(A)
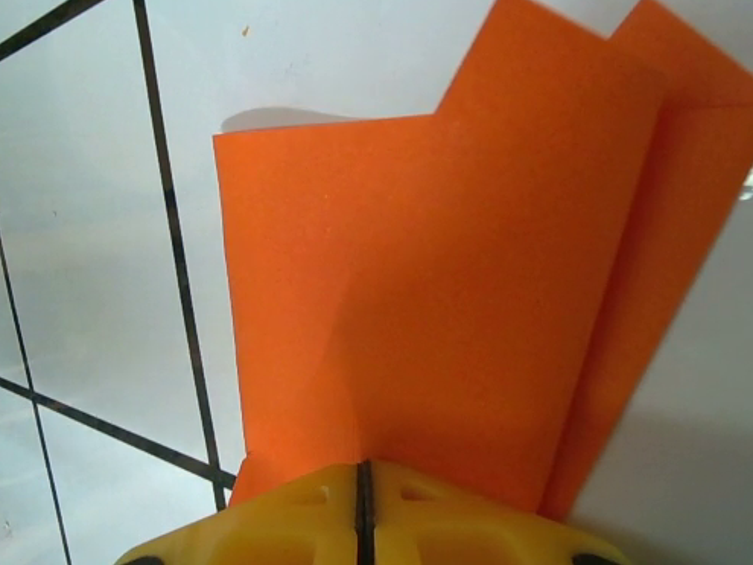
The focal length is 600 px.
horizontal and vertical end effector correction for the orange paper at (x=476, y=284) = Right 1.3 cm / up 3.9 cm.
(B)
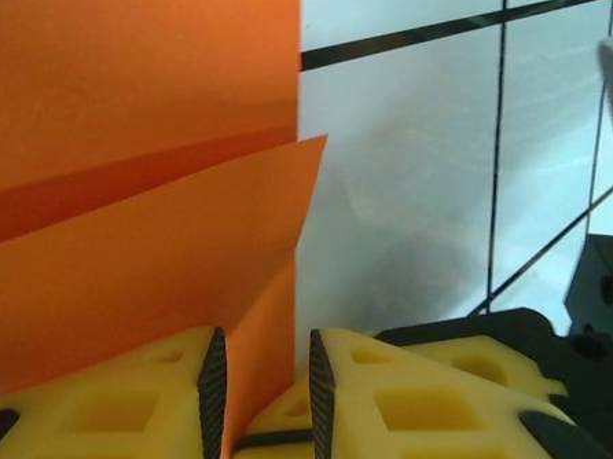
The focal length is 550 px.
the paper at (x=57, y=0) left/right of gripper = Left.
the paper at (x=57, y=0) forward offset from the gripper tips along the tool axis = 0.8 cm.
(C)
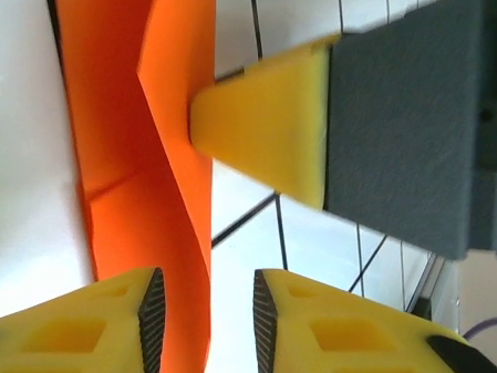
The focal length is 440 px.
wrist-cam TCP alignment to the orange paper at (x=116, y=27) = Left 2.7 cm / up 4.2 cm.
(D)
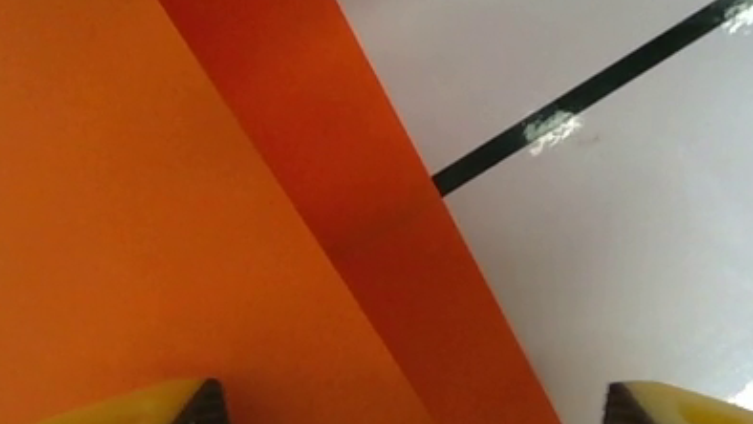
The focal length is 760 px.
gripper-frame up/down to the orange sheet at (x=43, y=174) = Up 2.6 cm.
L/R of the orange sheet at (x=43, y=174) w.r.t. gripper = Left.
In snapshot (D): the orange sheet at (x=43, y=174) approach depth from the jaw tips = 1.5 cm.
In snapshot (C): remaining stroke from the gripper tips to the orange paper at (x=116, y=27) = 6.0 cm.
